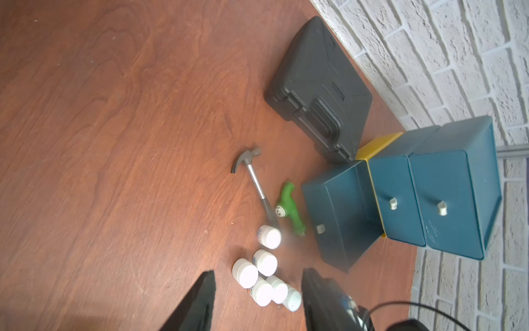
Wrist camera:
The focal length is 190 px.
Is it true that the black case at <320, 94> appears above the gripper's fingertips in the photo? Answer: Yes.
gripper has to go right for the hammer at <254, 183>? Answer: No.
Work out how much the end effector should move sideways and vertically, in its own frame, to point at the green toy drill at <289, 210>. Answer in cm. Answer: You'd move 5.6 centimetres right and 14.4 centimetres down.
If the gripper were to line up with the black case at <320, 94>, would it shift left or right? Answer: Right, that's it.
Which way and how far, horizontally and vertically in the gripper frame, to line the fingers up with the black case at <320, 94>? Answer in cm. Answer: Shift 11.5 centimetres right and 4.9 centimetres up.
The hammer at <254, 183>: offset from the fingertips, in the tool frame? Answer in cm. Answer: It's 1.1 centimetres left, 8.7 centimetres down and 23.2 centimetres forward.
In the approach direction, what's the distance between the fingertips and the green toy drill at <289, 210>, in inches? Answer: Around 9.0 inches to go.
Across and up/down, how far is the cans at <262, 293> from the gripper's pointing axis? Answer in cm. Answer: Aligning the claw with the cans at <262, 293> in the gripper's own frame takes 0.2 centimetres right and 22.5 centimetres down.
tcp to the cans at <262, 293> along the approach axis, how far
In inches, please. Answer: Around 5.0 inches to go.
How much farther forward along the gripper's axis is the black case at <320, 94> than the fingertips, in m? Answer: 0.313 metres.
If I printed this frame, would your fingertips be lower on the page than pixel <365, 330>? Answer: No.
